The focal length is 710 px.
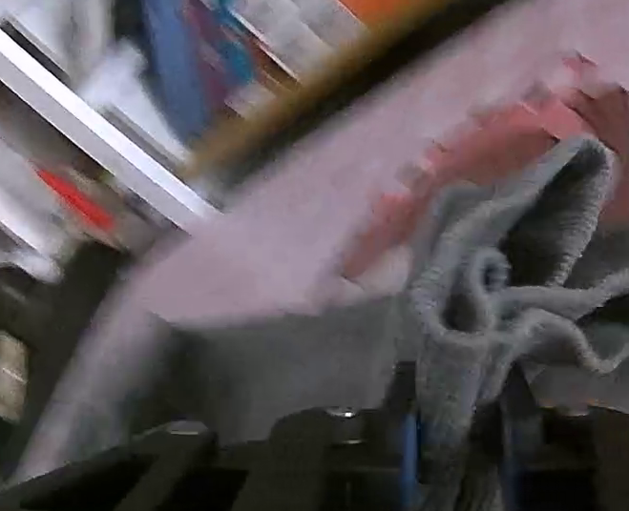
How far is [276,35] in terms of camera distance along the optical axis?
545 millimetres

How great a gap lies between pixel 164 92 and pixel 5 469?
452mm

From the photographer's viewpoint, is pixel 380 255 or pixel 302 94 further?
pixel 302 94

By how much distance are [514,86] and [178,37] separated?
0.406 meters

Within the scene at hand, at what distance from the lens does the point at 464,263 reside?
0.399ft

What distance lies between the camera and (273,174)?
1.955 ft

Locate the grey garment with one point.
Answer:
(534, 281)

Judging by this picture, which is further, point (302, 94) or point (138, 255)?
point (138, 255)

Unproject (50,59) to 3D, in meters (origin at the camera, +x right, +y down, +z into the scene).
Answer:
(-0.282, -0.196, 0.692)

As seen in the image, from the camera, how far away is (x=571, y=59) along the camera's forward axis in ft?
1.031

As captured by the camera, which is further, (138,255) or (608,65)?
(138,255)

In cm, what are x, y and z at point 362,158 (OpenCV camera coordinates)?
(3.0, -6.2, 45.5)

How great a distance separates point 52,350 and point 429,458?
2.507 feet

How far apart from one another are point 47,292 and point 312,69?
465mm

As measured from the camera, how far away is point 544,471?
0.275 feet

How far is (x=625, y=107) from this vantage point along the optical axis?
0.840ft

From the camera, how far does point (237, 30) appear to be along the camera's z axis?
620 mm

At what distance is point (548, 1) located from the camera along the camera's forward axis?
38.2cm
